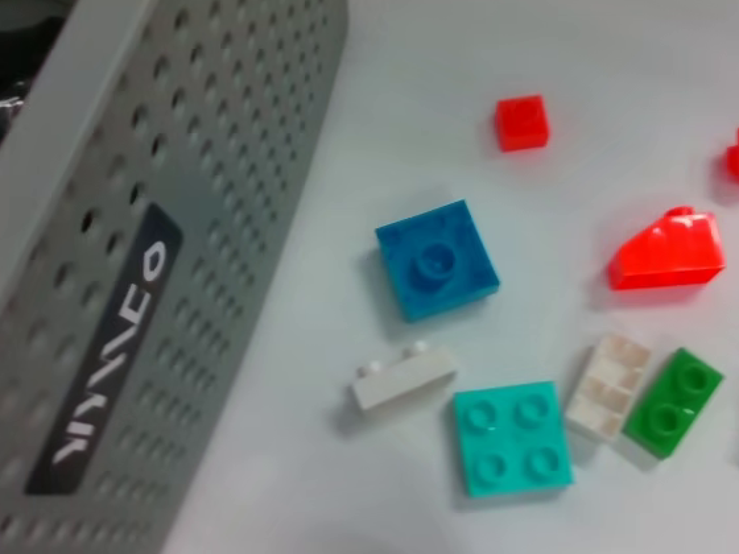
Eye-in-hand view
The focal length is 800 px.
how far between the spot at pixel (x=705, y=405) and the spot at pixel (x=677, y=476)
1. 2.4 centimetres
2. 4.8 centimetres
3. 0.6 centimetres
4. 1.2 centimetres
1.

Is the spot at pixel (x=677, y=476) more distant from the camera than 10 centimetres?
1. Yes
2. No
1.

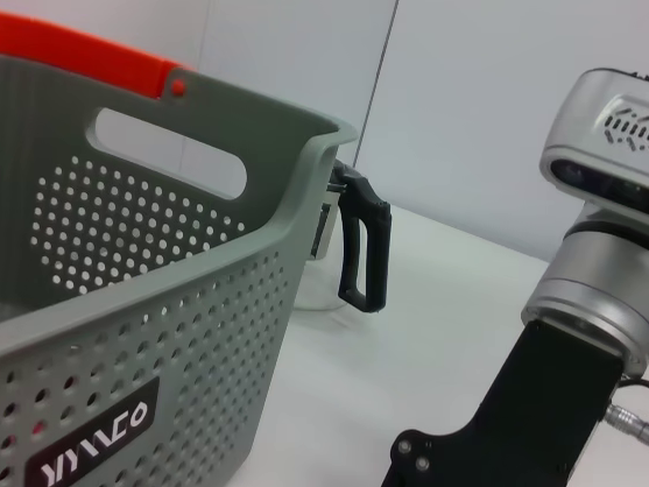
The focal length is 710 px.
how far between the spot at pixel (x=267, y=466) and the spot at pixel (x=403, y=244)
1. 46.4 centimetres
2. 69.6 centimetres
1.

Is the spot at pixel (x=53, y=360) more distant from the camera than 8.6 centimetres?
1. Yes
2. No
1.

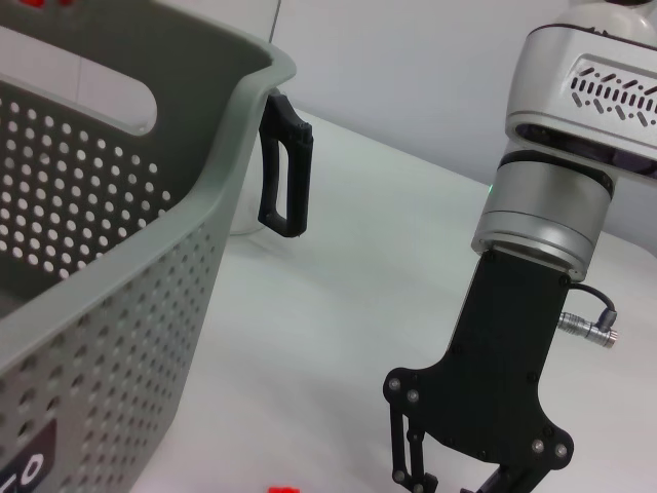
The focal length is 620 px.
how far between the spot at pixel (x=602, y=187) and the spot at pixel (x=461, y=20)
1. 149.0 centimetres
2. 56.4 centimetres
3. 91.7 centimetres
2.

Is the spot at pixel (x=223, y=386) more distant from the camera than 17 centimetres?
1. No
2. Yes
2.

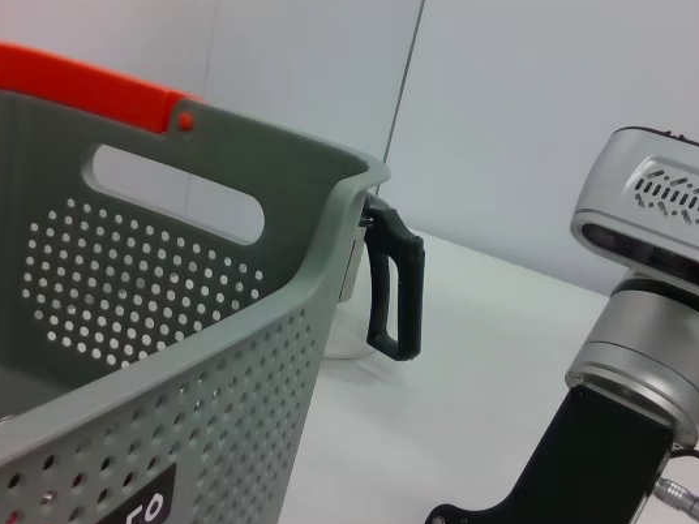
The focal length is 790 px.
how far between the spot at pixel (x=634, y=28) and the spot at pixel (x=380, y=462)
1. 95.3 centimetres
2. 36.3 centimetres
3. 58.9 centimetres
3.

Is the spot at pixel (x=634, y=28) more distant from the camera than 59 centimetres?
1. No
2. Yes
2.

